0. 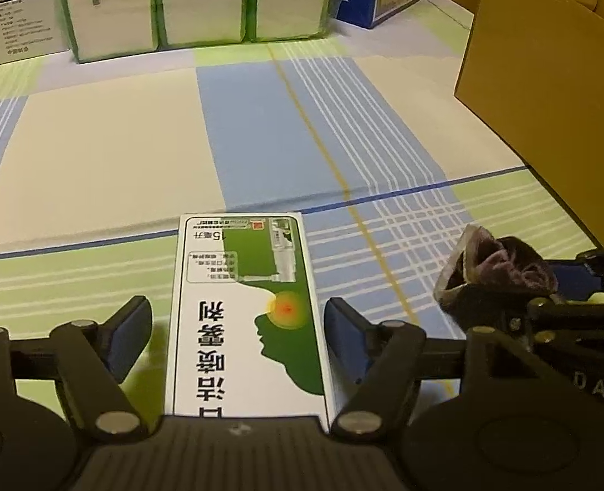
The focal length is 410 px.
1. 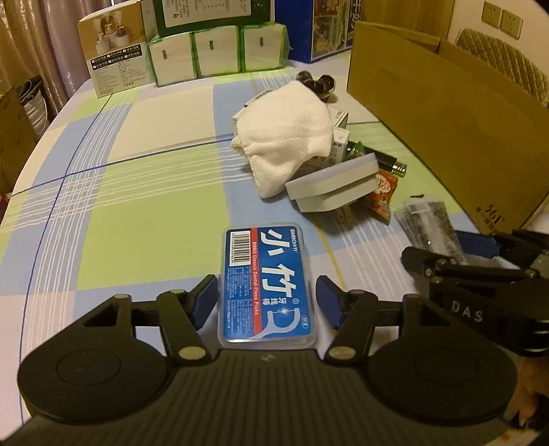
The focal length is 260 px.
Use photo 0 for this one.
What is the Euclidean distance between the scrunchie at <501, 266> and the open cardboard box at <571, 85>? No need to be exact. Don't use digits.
six inches
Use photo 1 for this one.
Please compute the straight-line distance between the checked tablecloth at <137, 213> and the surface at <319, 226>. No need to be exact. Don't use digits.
seven inches
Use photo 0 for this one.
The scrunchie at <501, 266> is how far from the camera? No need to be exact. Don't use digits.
seven inches
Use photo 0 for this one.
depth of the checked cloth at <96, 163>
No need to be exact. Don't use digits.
nine inches
